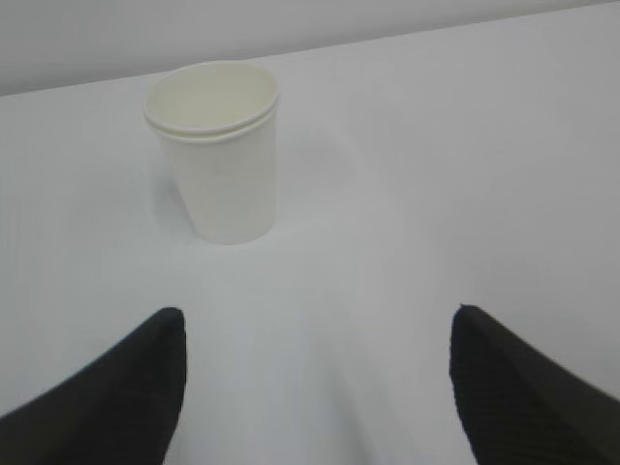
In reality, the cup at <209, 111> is 57 mm wide.
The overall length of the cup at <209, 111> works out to 105 mm.
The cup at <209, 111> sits 279 mm from the camera.
